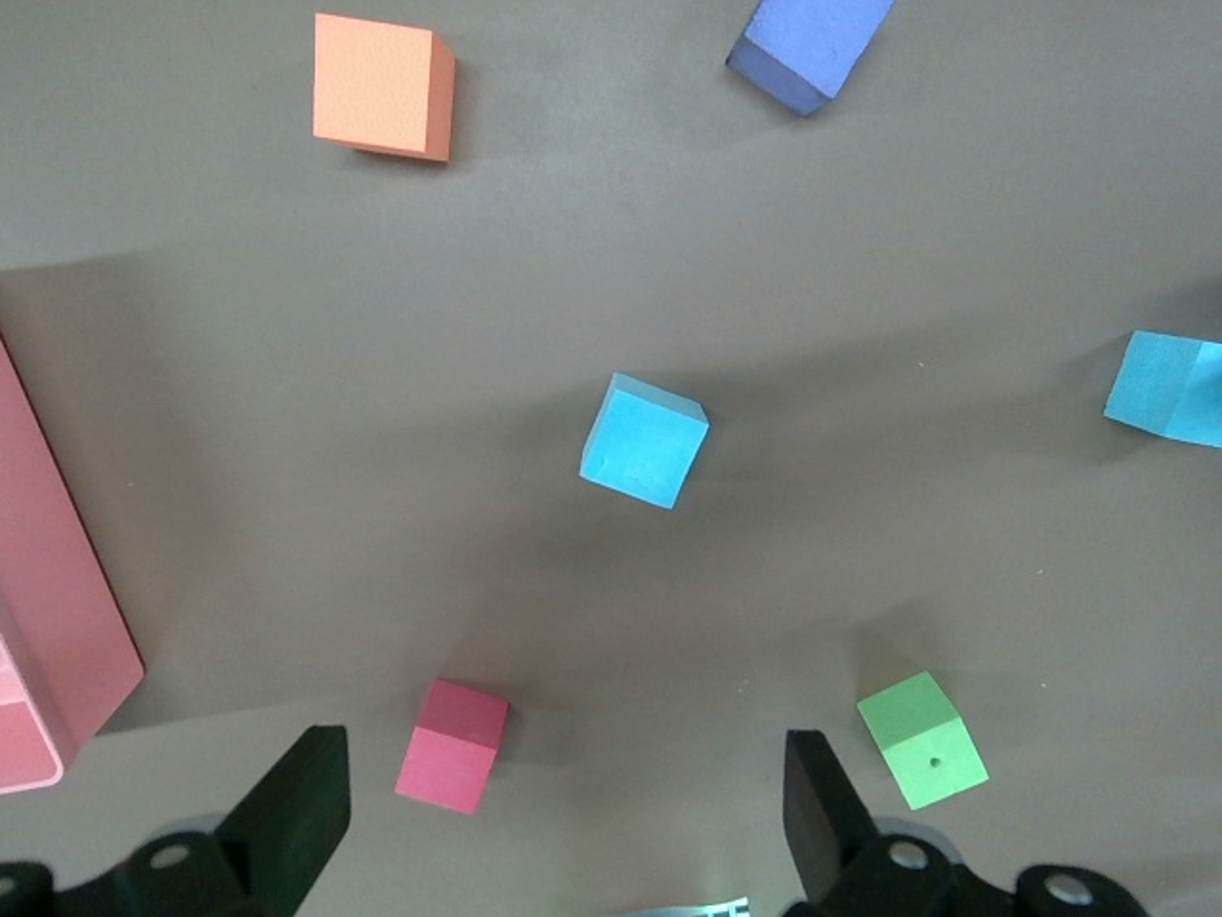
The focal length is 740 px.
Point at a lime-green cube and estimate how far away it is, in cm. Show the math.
Pixel: (919, 730)
Edges: (886, 759), (961, 722)
Apparent size = √((961 − 886)² + (759 − 722)²) = 84 px
Actual size ≈ 5.8 cm
Distance = focal length × actual size / apparent size = 740 × 5.8 / 84 = 51.1 cm
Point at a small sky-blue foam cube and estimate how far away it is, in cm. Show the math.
Pixel: (642, 444)
Edges: (595, 423), (693, 460)
Apparent size = √((693 − 595)² + (460 − 423)²) = 105 px
Actual size ≈ 6.4 cm
Distance = focal length × actual size / apparent size = 740 × 6.4 / 105 = 45.1 cm
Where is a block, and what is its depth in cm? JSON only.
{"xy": [384, 75], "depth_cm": 38.4}
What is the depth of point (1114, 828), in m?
0.61
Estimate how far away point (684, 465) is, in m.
0.45
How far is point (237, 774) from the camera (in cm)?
58.5
